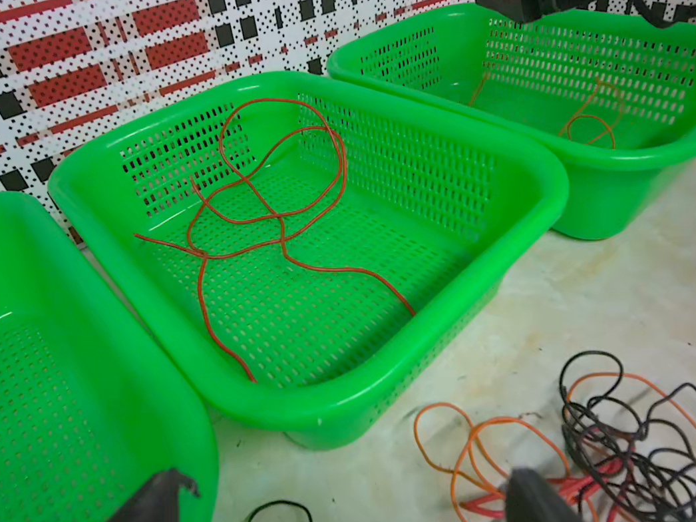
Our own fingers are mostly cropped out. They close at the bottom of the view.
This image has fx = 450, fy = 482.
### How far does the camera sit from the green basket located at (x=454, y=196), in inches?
14.7

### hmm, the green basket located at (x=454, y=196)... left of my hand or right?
right

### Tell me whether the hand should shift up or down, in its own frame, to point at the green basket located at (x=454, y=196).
down

